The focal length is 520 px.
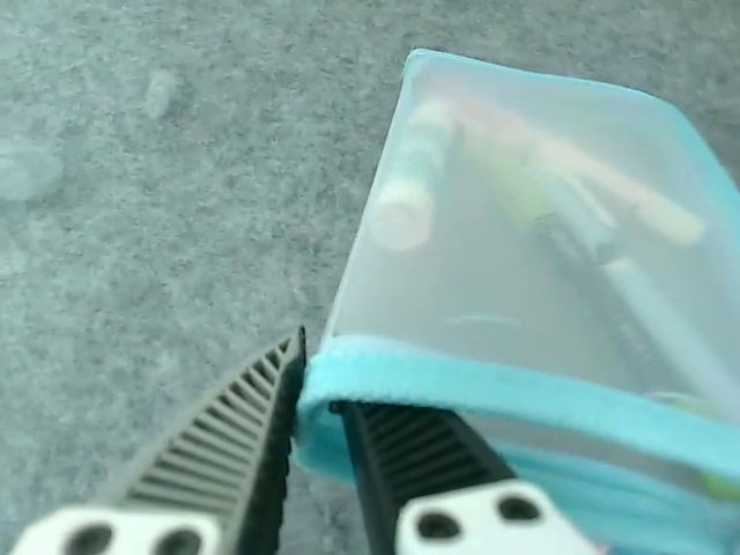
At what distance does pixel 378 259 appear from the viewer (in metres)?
0.211

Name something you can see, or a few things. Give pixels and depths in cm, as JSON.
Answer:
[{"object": "pouch", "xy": [519, 313], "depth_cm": 20.4}]

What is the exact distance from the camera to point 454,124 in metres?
0.241

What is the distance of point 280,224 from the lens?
247mm

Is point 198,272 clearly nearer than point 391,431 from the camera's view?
No

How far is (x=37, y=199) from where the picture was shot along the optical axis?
0.242 meters

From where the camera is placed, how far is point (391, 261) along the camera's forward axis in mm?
209

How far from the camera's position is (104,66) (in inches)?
10.69

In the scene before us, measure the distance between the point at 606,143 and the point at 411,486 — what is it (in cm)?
21.1

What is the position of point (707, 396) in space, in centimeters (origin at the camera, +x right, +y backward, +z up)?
(12.4, -19.3, -4.2)

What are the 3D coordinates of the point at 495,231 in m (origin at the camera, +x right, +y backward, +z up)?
(0.052, -0.217, 0.021)

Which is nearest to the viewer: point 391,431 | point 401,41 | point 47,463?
point 391,431

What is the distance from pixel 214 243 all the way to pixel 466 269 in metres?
0.116

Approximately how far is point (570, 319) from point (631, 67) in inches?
6.80

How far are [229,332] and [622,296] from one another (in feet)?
0.539

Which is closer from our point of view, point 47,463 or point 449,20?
point 47,463

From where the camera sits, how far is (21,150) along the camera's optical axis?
250 millimetres

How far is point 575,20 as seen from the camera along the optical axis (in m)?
0.303
